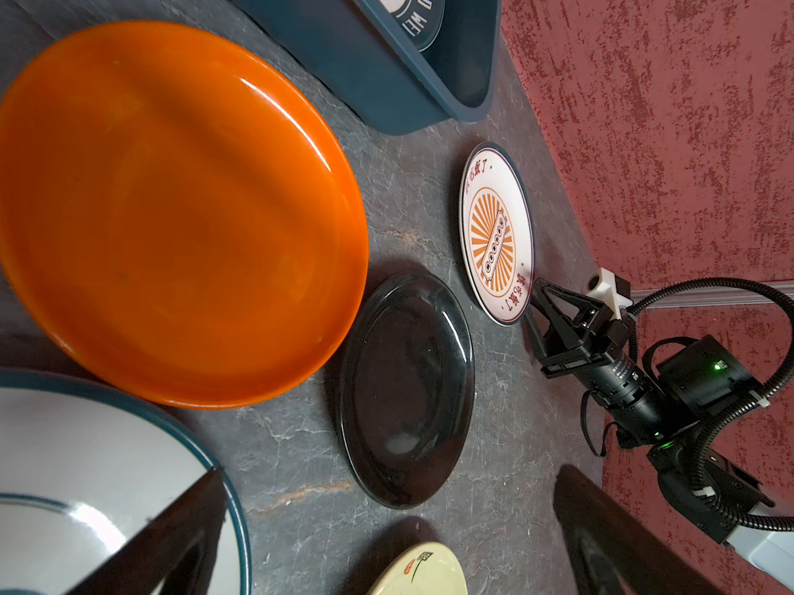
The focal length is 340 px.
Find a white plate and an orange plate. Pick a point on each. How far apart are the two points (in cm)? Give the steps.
White plate: at (495, 209), depth ≈ 37.3 cm
Orange plate: at (173, 197), depth ≈ 13.7 cm
Difference in the image plane ≈ 21.1 cm
Depth difference = 37.3 − 13.7 = 23.6 cm
Total distance = √(difference in the image plane² + depth difference²) = √(21.1² + 23.6²) = 31.7 cm
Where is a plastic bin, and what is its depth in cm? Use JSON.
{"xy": [405, 89], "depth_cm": 18.4}
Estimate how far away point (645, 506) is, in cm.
68.3
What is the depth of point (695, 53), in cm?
42.1
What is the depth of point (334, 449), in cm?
19.9
